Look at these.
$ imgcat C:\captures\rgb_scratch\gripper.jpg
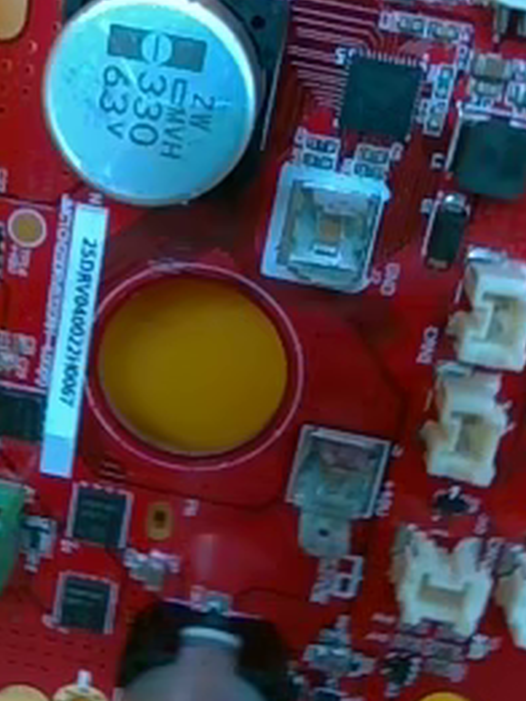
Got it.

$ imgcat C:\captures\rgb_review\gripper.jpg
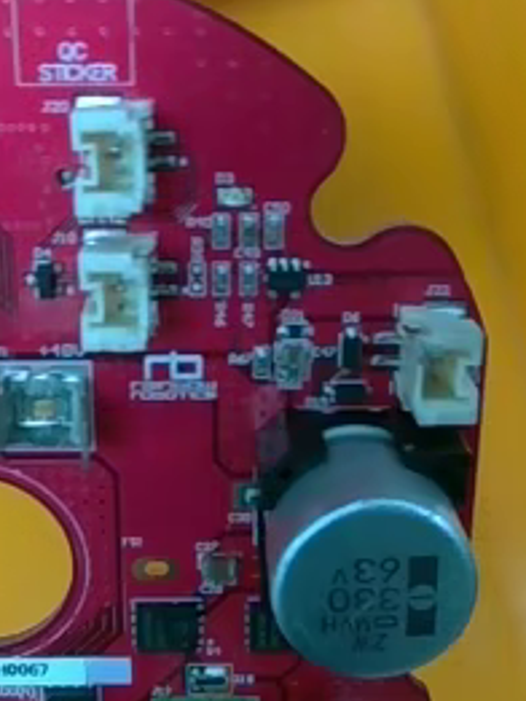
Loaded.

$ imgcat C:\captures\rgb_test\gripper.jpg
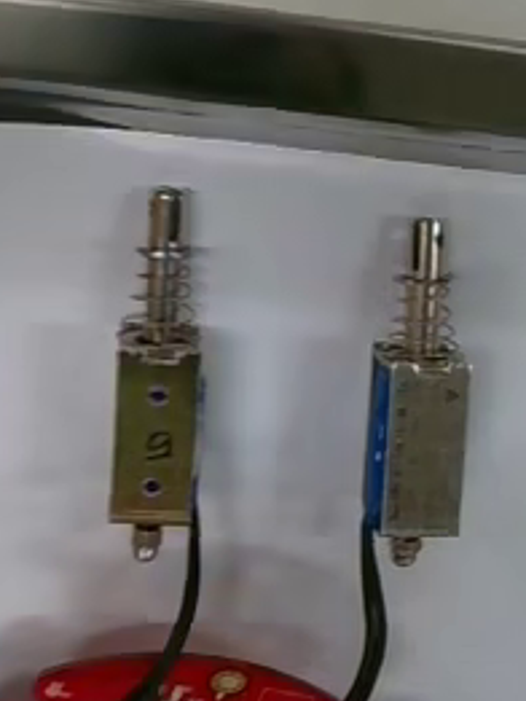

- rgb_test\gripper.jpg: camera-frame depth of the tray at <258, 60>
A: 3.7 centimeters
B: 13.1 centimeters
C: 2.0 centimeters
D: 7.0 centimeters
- B
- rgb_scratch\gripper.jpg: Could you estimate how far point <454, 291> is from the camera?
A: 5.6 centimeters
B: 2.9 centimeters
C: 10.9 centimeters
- C
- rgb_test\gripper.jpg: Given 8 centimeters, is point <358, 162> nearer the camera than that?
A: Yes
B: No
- B
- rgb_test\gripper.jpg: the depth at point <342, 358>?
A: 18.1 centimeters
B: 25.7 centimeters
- A
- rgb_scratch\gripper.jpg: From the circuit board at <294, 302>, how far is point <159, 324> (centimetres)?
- 1.4 centimeters
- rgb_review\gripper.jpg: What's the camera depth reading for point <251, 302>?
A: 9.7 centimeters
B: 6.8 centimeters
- A
